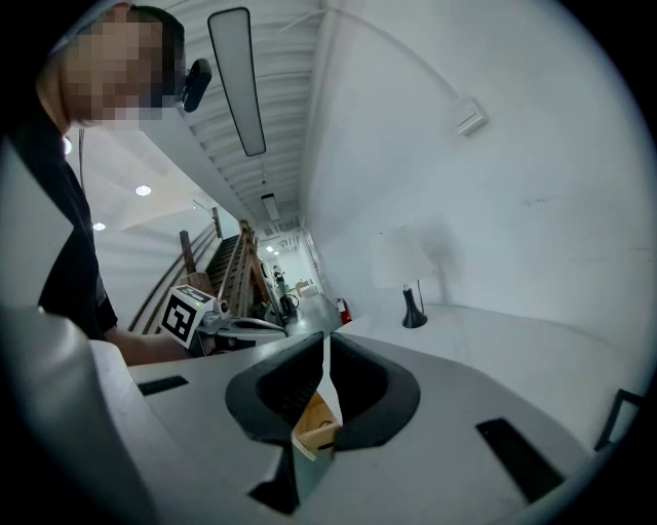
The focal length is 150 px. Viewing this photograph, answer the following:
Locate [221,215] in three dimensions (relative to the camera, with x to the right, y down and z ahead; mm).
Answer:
(-3484, -1403, 4357)

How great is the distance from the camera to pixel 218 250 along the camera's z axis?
147.46 inches

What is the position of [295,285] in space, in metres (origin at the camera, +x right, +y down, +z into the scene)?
(-0.894, 0.730, 4.098)

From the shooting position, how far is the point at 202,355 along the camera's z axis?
16.4 cm

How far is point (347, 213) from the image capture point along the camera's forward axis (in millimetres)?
1232

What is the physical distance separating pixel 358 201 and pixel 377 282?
0.68m

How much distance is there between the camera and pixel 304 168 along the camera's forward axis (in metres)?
2.03

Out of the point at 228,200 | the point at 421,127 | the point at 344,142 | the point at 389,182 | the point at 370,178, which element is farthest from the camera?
the point at 228,200

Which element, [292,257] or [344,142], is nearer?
[344,142]

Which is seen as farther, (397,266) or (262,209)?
(262,209)

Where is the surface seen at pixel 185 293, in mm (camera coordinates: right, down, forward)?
(-220, 54, 185)

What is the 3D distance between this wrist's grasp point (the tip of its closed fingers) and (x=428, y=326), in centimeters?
54.9

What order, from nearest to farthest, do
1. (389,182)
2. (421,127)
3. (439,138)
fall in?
(439,138)
(421,127)
(389,182)

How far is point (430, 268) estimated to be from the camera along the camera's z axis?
1.471 feet

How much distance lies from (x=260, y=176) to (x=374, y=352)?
263.4 cm

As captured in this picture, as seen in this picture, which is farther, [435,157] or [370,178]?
[370,178]

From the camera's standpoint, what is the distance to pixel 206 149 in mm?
1180

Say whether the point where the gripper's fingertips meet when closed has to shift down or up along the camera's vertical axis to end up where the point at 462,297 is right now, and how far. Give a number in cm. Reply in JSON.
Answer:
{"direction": "down", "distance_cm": 9.5}

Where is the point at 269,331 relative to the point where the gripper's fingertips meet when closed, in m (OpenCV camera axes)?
(-0.079, 0.055, 0.101)

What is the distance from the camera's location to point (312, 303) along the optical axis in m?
4.04

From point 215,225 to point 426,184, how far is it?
5.51 metres

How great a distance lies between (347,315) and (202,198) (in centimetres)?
506.4

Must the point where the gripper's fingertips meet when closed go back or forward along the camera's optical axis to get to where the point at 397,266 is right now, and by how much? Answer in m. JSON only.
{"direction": "forward", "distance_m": 0.341}

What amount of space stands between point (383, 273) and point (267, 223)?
405.2cm

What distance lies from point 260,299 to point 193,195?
3.64 meters

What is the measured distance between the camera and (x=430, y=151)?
1.326 feet

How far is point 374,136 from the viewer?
2.023 ft
